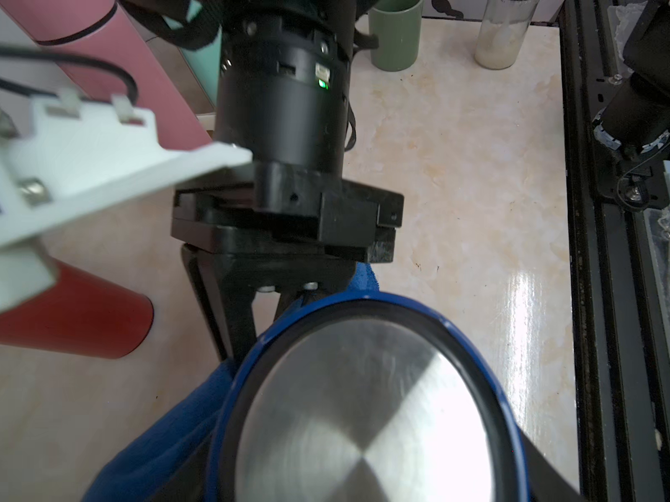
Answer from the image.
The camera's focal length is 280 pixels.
**Which object lies further away from the lens, pixel (376, 325) or pixel (588, 390)?**
Pixel (588, 390)

**How much is the distance from pixel (588, 390) to pixel (376, 65) in millimetres?**
About 469 mm

**What's the z-distance of pixel (279, 34) from the camera in millimetres?**
About 102 mm

**Camera-to-pixel (246, 244) range in millimetres?**
About 100 mm

